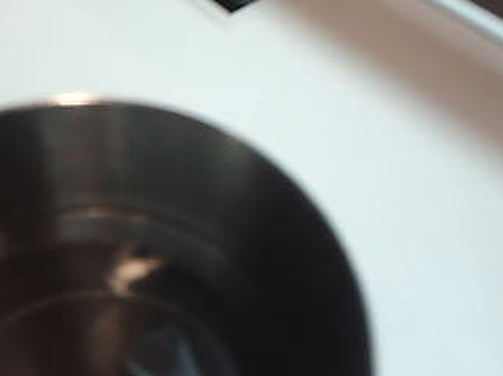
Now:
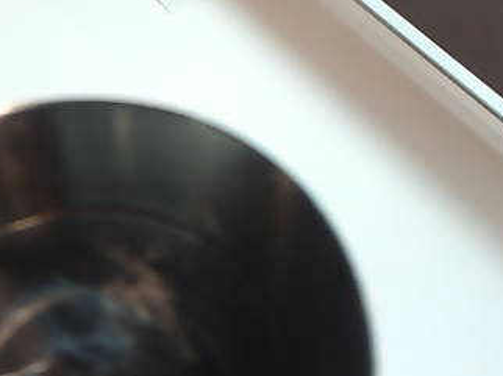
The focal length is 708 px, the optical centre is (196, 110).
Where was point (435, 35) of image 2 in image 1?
out of view
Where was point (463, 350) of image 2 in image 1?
out of view
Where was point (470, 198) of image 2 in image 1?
out of view
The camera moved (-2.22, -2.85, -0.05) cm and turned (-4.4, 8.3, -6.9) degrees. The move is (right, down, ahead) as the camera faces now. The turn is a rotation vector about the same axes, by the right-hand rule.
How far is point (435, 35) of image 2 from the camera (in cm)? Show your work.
In image 1: out of view, so can't triangulate
Depth ~ 51.8 cm
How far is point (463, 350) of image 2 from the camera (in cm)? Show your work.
In image 1: out of view, so can't triangulate
Depth ~ 38.7 cm
